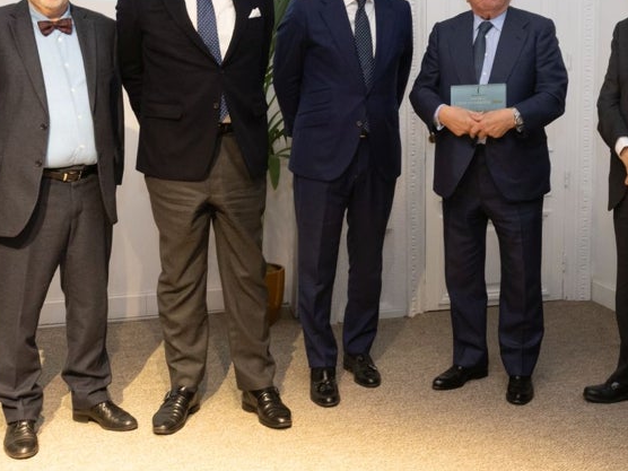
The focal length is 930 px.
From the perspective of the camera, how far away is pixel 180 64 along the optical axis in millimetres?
3271

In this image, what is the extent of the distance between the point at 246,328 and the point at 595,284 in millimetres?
2437

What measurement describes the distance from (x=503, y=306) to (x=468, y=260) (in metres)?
0.23

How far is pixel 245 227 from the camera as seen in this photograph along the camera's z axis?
3443 mm

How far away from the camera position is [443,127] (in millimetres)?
3587

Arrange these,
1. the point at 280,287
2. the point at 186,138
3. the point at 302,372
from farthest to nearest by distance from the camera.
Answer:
the point at 280,287
the point at 302,372
the point at 186,138

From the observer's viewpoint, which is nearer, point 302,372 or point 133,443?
point 133,443

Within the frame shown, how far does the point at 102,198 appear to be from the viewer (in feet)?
11.0

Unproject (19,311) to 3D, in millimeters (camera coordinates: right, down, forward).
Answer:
(-984, 247, 3350)

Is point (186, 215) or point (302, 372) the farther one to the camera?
point (302, 372)

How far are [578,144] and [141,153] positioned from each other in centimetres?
269

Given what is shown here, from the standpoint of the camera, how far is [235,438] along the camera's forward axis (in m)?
3.41

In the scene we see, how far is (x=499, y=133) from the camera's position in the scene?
11.1ft

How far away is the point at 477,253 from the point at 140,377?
4.96 ft

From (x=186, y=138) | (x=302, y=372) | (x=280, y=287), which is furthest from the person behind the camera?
(x=280, y=287)

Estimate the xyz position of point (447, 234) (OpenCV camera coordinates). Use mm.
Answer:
(538, -4, 3733)

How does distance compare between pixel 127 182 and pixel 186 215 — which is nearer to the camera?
pixel 186 215

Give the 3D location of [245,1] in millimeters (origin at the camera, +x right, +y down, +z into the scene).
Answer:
(-242, -830, 3311)

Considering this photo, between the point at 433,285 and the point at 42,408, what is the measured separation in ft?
7.14

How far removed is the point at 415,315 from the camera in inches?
196

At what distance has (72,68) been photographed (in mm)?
3240

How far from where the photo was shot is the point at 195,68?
3.27 m

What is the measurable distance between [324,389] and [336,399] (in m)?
0.06
